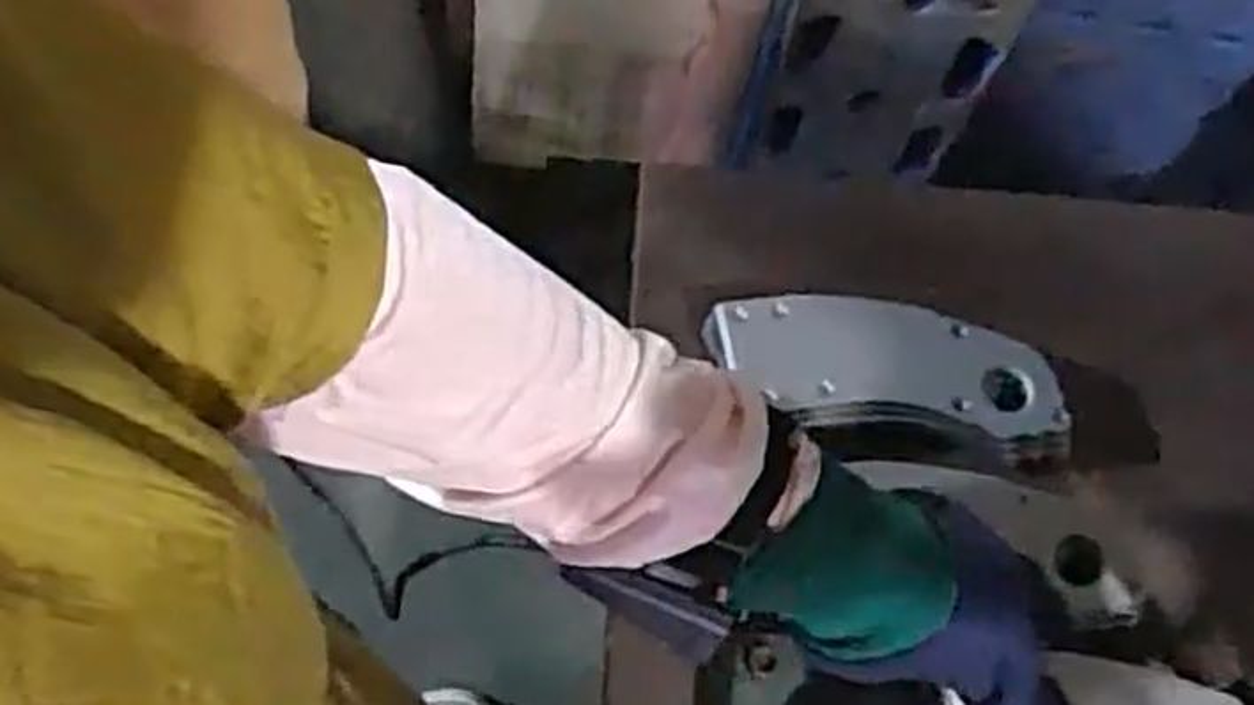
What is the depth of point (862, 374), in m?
0.64
